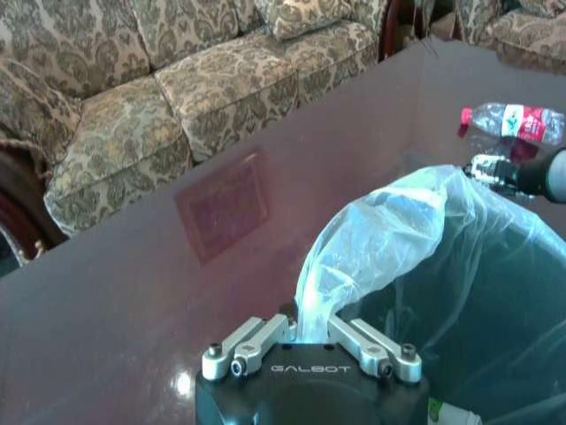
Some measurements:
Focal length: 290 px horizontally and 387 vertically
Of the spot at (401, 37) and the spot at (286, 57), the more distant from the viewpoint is the spot at (401, 37).
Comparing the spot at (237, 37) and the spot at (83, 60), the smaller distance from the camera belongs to the spot at (83, 60).
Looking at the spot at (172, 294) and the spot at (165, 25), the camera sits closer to the spot at (172, 294).
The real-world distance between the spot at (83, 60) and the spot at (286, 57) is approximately 1.0 m.
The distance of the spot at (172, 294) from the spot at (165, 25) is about 1.3 m.
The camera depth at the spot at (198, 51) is 1.6 m.
